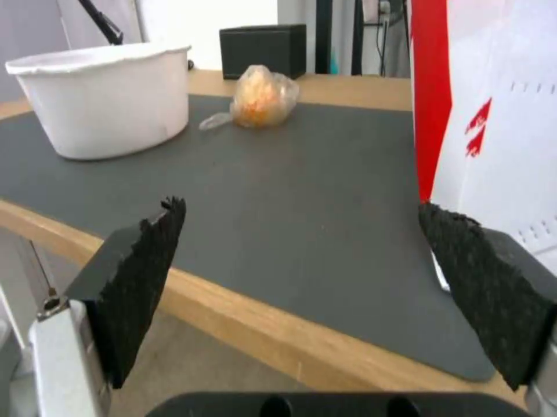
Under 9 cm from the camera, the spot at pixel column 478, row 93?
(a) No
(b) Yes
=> a
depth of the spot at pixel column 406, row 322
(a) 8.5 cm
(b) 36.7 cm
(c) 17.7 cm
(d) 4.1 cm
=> c
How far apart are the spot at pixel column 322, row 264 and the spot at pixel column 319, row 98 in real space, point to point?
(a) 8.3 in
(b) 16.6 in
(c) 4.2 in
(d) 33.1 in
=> b
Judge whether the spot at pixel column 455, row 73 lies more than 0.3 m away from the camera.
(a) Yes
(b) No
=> b
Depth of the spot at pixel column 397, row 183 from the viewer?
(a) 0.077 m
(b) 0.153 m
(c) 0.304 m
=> c
